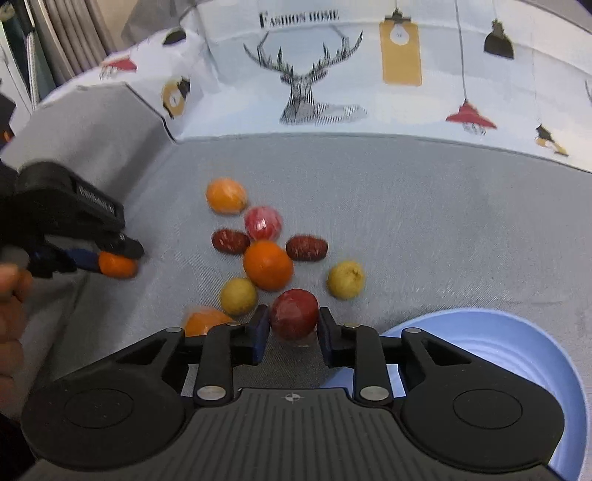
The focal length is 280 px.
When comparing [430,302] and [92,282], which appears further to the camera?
[92,282]

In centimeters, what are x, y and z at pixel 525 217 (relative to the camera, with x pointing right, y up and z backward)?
(22.4, 3.0, -19.8)

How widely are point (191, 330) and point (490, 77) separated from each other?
496 mm

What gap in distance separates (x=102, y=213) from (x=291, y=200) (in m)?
0.170

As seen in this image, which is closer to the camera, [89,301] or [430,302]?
[430,302]

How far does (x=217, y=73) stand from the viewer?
0.413 m

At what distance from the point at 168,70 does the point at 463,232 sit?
448 mm

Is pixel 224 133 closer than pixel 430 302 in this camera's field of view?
No

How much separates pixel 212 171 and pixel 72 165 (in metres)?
0.175

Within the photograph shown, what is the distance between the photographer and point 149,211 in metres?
0.296

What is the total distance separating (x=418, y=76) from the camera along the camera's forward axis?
0.324 meters

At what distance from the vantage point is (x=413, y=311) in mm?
176

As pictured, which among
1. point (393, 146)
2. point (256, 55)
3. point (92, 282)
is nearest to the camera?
point (92, 282)

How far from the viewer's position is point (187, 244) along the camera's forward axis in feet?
0.831

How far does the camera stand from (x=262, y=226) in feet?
0.734

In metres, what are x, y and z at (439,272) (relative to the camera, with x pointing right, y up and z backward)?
(0.110, -0.018, -0.190)

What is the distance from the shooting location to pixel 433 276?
18.8 centimetres

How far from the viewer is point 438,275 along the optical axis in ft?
0.615

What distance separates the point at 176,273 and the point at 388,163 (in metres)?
0.239

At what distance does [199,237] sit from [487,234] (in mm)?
265

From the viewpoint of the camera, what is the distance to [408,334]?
3.45 inches

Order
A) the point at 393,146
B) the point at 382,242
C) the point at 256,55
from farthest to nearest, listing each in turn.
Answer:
1. the point at 256,55
2. the point at 393,146
3. the point at 382,242

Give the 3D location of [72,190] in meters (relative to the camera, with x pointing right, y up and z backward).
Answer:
(-0.130, 0.034, -0.122)
